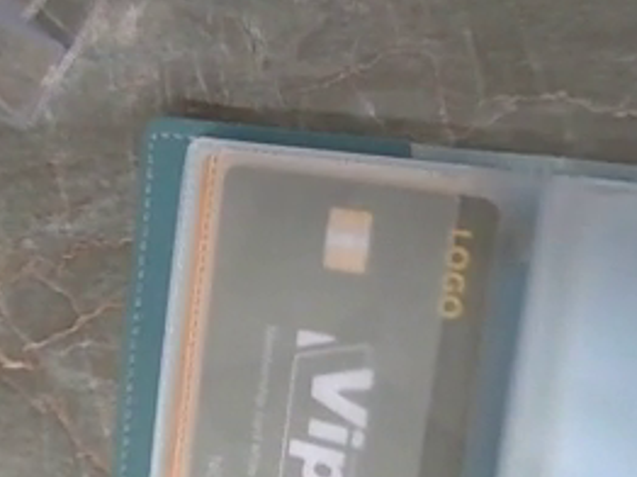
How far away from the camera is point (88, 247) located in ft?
0.699

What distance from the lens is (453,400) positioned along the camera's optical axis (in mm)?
160

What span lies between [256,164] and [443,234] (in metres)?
0.040

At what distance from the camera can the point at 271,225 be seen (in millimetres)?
177

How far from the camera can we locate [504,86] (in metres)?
0.167

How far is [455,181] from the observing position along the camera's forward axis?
0.161 metres

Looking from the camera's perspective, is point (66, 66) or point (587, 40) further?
point (66, 66)

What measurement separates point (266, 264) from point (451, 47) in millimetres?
52

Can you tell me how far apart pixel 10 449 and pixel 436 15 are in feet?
0.461

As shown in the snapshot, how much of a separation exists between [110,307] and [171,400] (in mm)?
32

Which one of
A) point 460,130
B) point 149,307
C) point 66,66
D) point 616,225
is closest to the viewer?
point 616,225

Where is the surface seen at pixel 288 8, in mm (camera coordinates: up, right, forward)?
(45, -6, 188)

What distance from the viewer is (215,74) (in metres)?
0.196

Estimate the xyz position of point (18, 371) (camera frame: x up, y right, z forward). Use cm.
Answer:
(-3.1, -7.1, 22.4)

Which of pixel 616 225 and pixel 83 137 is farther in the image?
pixel 83 137

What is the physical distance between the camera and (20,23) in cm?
22.2

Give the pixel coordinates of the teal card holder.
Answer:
(154, 351)

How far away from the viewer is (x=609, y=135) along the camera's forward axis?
158 millimetres
